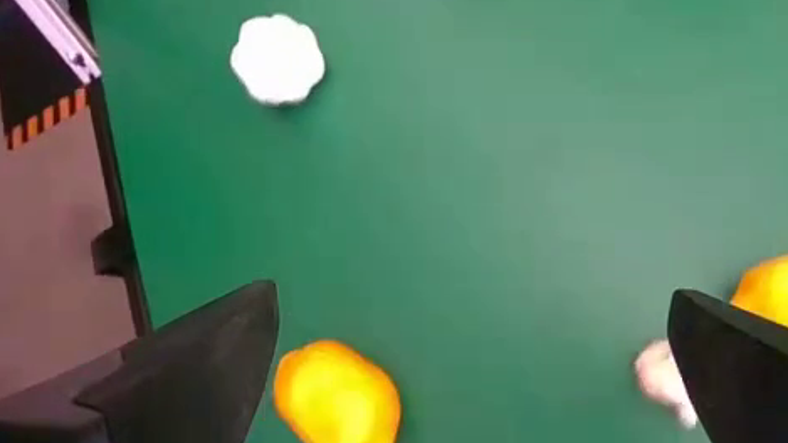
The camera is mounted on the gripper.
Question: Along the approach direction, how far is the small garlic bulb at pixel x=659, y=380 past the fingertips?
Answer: 11.7 cm.

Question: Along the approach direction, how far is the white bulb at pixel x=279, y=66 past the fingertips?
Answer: 26.9 cm.

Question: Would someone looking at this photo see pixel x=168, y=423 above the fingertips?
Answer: No.

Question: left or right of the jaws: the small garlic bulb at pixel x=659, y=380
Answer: Right.

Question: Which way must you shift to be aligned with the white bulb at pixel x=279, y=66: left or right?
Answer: Left.

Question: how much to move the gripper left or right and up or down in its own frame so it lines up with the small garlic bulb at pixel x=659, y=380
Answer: Right: 9.9 cm, down: 10.8 cm.

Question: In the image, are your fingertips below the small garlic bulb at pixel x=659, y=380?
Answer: No.

